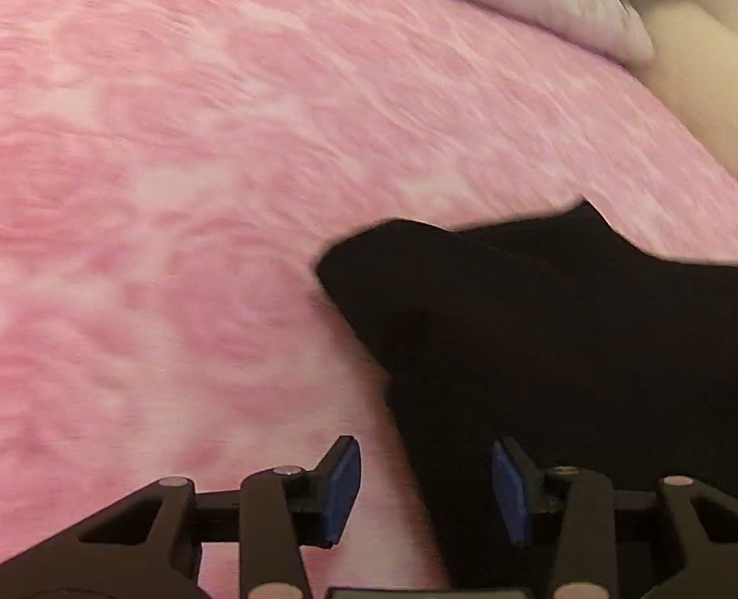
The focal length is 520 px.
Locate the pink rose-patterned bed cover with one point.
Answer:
[90, 212]

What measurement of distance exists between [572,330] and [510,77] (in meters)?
0.477

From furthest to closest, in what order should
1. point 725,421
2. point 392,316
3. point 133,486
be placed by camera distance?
point 725,421, point 392,316, point 133,486

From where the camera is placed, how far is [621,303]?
329 millimetres

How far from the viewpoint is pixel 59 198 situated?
0.775ft

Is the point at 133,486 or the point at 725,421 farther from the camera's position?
the point at 725,421

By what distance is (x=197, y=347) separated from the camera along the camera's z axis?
8.33 inches

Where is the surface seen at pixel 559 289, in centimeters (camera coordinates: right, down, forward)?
(11.8, -0.7, 31.1)

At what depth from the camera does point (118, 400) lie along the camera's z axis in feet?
0.594

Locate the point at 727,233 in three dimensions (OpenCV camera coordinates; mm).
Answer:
(517, -105, 629)

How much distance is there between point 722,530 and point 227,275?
0.224 meters

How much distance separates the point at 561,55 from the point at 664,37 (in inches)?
15.36

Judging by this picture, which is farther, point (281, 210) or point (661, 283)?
point (661, 283)

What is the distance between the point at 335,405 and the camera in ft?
0.713

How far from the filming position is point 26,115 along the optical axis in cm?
26.7

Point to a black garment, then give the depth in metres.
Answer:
[580,351], 0.277 metres

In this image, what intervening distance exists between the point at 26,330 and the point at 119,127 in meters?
0.164

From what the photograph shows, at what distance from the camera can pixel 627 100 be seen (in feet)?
2.789

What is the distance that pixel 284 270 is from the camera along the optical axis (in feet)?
0.851
